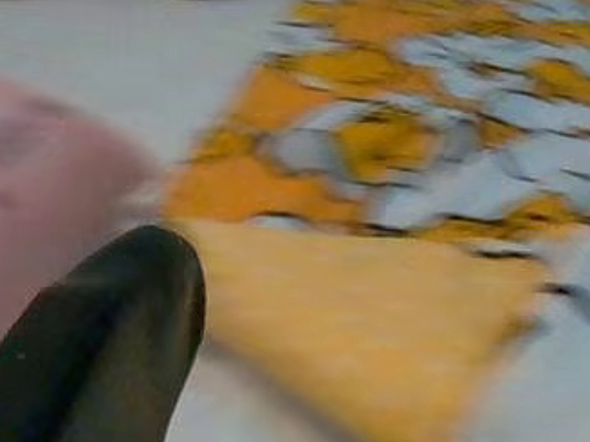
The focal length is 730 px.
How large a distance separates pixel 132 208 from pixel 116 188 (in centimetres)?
3.9

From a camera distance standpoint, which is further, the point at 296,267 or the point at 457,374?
the point at 296,267

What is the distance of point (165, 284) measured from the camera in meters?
0.090

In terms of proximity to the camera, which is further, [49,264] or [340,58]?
[340,58]

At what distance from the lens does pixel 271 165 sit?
53.4cm

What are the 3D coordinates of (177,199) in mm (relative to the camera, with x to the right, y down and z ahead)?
(-77, -14, 499)

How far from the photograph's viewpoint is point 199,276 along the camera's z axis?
0.357 feet

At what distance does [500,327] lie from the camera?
12.11 inches

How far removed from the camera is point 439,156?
54.6 centimetres

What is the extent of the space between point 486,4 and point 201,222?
0.707 metres

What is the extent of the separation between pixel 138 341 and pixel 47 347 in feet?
0.034

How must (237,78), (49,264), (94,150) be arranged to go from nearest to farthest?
(49,264) → (94,150) → (237,78)

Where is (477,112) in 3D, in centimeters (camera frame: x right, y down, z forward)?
(15.9, -9.4, 62.5)

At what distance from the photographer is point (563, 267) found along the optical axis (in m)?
0.290

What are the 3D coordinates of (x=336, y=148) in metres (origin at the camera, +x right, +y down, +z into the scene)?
(0.032, -0.054, 0.552)

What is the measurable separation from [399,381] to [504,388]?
4.9 centimetres

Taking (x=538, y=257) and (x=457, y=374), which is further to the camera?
(x=538, y=257)

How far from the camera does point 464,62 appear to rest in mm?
759

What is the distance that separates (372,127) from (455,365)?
1.076 ft

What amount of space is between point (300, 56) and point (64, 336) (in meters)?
0.743

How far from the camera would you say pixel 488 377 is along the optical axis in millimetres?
267

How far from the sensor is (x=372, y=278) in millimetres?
357

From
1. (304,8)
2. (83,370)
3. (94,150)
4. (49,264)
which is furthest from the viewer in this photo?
(304,8)
